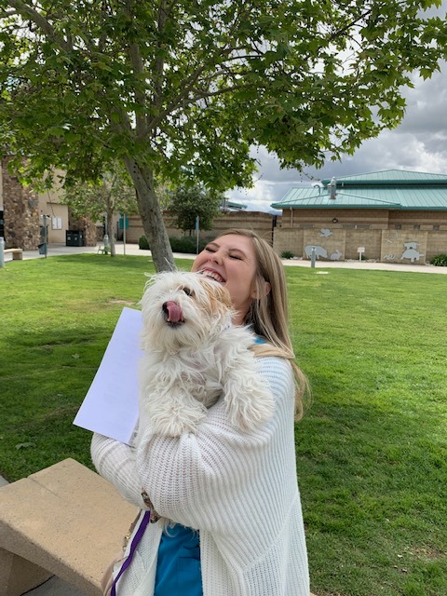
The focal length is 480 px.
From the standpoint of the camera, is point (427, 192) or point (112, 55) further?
point (427, 192)

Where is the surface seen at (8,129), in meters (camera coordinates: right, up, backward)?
(-2.35, 1.84, -5.28)

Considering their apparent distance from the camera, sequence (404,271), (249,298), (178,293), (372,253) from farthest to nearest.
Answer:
(372,253), (404,271), (249,298), (178,293)

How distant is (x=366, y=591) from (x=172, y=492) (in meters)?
2.41

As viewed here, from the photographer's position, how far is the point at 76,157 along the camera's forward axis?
5848mm

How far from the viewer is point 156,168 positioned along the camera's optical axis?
6.24 meters

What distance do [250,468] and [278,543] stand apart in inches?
11.6

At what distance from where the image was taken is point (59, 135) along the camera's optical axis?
4.16m

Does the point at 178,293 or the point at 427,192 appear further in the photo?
the point at 427,192

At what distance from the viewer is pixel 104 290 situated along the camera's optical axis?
14742 mm

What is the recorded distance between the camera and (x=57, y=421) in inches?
207

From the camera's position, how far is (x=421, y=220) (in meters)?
36.8

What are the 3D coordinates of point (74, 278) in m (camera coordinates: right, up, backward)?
(-5.29, 0.68, -17.14)

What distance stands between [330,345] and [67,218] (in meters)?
34.9

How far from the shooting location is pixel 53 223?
37188mm

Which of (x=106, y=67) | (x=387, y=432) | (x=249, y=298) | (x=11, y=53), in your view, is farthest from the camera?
(x=11, y=53)

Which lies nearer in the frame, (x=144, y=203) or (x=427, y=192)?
(x=144, y=203)

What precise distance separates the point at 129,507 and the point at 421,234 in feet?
110

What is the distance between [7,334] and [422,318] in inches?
372

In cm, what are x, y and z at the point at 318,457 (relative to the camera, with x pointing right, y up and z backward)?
(91, -153, -460)

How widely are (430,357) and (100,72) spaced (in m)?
6.91

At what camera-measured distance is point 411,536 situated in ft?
11.4

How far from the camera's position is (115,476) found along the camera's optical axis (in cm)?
141
